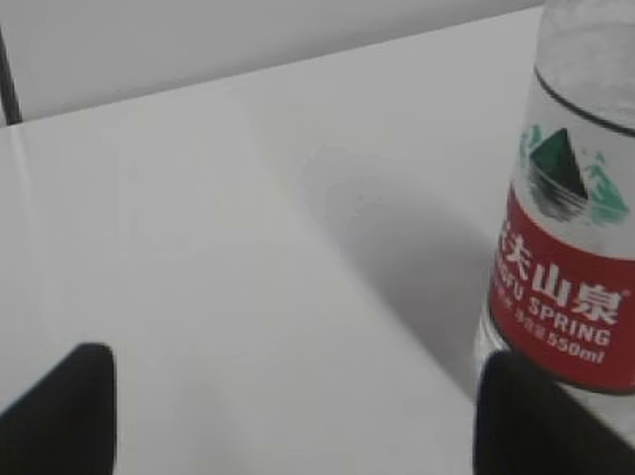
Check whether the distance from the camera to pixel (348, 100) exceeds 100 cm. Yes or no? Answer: No.
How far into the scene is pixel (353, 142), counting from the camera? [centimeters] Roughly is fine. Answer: The camera is 44 cm from pixel (353, 142).
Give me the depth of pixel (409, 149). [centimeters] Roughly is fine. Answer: Its depth is about 44 cm.
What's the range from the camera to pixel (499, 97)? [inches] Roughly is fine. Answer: Close to 20 in.
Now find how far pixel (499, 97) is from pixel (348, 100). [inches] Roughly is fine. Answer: Just about 4 in.
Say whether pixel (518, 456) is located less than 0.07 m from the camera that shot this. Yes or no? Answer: No.
